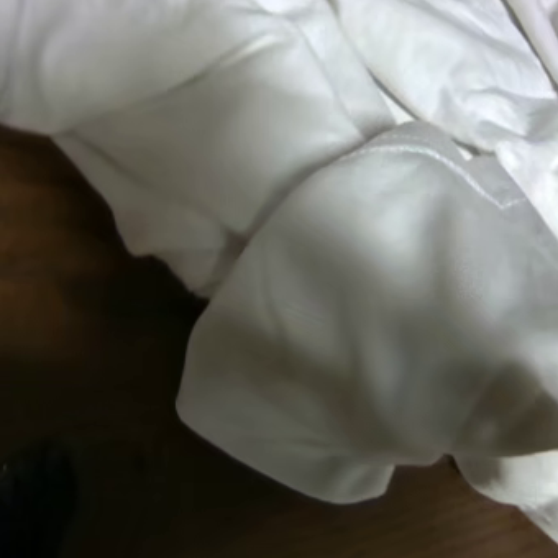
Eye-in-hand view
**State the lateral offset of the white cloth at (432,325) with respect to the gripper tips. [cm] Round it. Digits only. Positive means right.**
2

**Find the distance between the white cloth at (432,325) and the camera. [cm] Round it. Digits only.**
11

